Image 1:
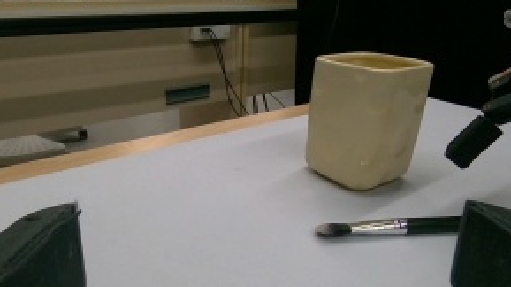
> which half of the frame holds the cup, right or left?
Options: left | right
right
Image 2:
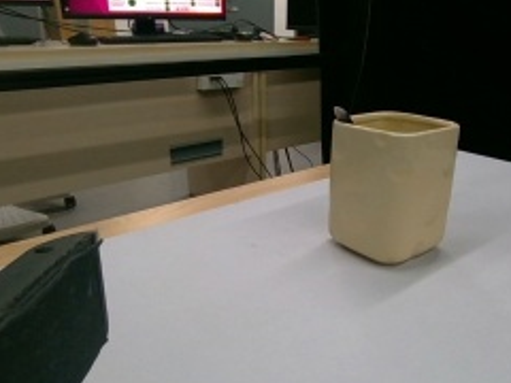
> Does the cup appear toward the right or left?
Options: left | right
right
